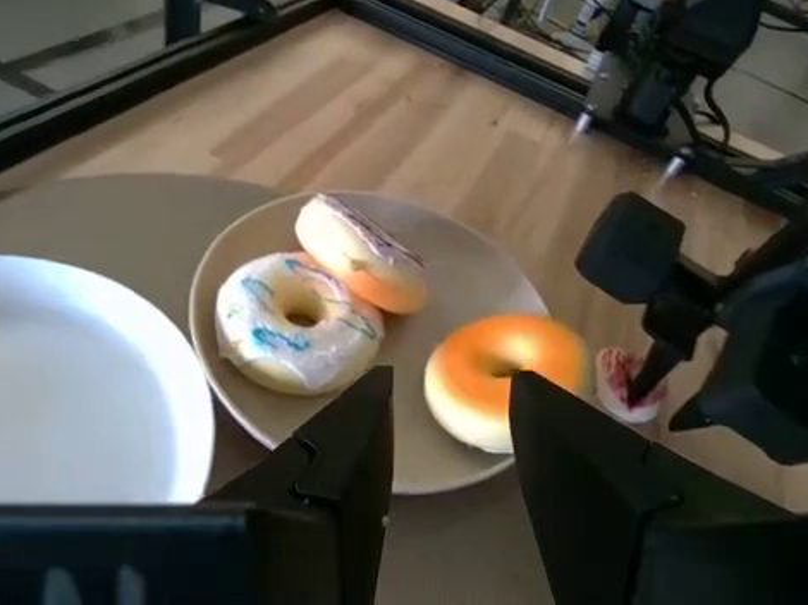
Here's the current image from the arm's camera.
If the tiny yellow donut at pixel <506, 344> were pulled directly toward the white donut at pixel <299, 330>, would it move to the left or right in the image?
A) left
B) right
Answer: A
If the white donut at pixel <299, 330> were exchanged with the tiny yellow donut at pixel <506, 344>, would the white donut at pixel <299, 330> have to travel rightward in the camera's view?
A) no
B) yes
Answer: B
